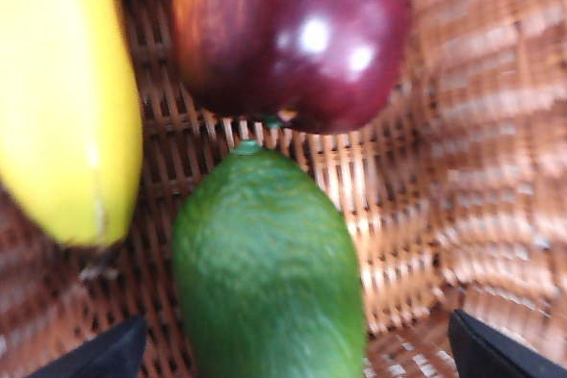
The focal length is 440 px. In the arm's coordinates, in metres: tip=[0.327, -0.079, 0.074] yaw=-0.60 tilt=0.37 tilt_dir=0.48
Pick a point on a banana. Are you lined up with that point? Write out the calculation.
Banana: pixel (64, 123)
Where the gripper would land: (302, 324)
Error right in the image ≈ -0.061 m
Error up in the image ≈ 0.055 m
Image right, in the arm's axes = (cos(yaw), sin(yaw)) = (cos(-0.60), sin(-0.60)) = (0.825, -0.565)
Image up, in the arm's axes = (-sin(yaw), cos(yaw)) = (0.565, 0.825)
Move = error right * image right + error up * image up = -0.061 * (0.825, -0.565) + 0.055 * (0.565, 0.825) = (-0.019, 0.080) m
Goal = tip + move = (0.327, -0.079) + (-0.019, 0.080) = (0.308, 0.001) m
Distance to move = sqrt((-0.019)^2 + 0.080^2) = 0.082 m
Lined up (within 0.02 m)? 0.082 >= 0.02, so no
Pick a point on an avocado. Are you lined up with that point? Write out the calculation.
Avocado: pixel (265, 260)
Where the gripper would land: (302, 324)
Error right in the image ≈ -0.011 m
Error up in the image ≈ 0.020 m
Image right, in the arm's axes = (cos(yaw), sin(yaw)) = (cos(-0.60), sin(-0.60)) = (0.825, -0.565)
Image up, in the arm's axes = (-sin(yaw), cos(yaw)) = (0.565, 0.825)
Move = error right * image right + error up * image up = -0.011 * (0.825, -0.565) + 0.020 * (0.565, 0.825) = (0.002, 0.023) m
Goal = tip + move = (0.327, -0.079) + (0.002, 0.023) = (0.329, -0.056) m
Distance to move = sqrt(0.002^2 + 0.023^2) = 0.023 m
Lined up (within 0.02 m)? 0.023 >= 0.02, so no
